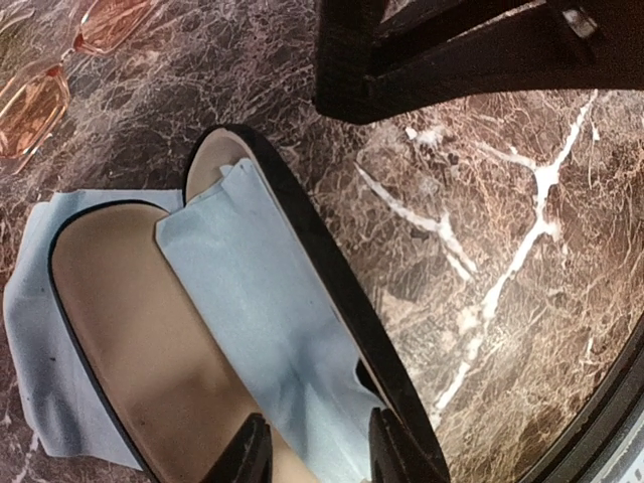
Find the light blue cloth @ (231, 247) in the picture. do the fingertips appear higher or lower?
Lower.

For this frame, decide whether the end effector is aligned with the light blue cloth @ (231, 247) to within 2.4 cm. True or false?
False.

